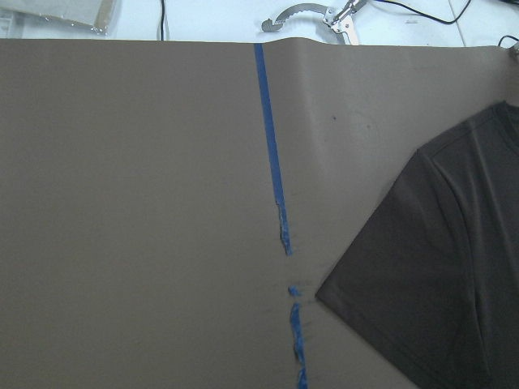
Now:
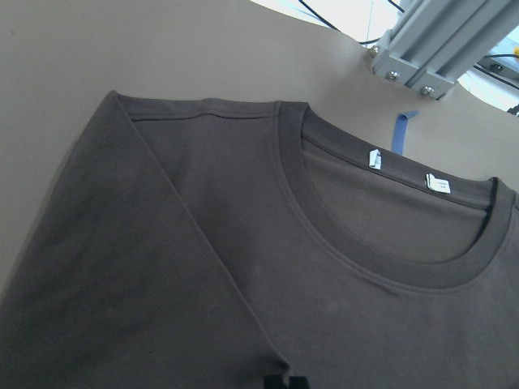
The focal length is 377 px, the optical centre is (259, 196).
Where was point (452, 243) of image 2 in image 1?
out of view
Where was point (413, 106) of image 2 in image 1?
out of view
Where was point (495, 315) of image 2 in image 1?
out of view
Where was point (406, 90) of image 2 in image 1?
out of view
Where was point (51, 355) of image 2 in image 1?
[492, 351]
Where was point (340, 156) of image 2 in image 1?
out of view
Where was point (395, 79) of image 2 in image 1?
out of view
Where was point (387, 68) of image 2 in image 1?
out of view
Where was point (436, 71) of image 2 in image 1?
out of view
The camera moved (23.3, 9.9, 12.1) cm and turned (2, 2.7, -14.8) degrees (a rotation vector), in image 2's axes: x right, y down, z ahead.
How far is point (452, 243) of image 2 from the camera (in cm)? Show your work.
Same point in image 1: out of view, so can't triangulate
Depth by eye ~ 27.5 cm
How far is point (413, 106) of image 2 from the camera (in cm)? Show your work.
Same point in image 1: out of view, so can't triangulate
Depth by eye ~ 31.6 cm
